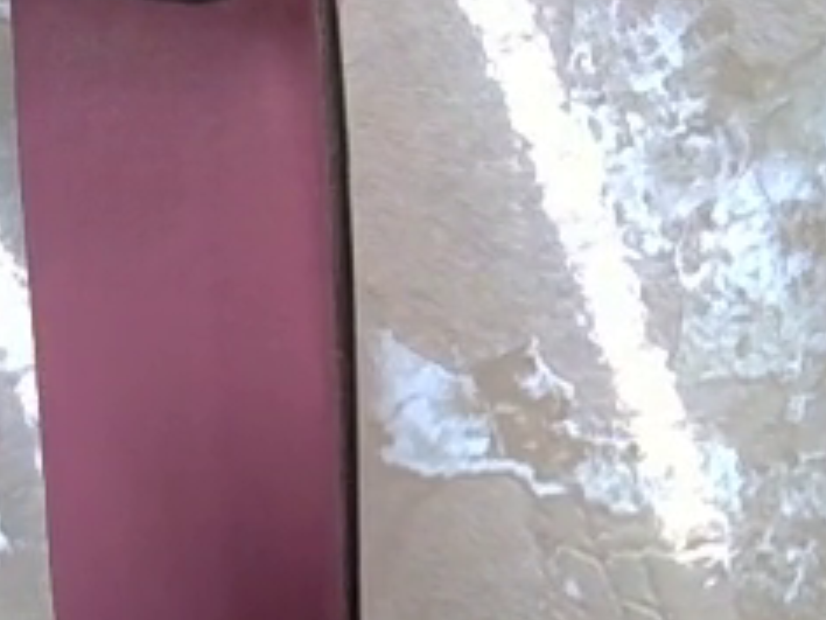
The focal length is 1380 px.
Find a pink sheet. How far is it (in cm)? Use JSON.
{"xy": [180, 127], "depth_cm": 10.2}
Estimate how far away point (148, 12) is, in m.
0.099
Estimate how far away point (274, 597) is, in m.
0.116
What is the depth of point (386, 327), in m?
0.193
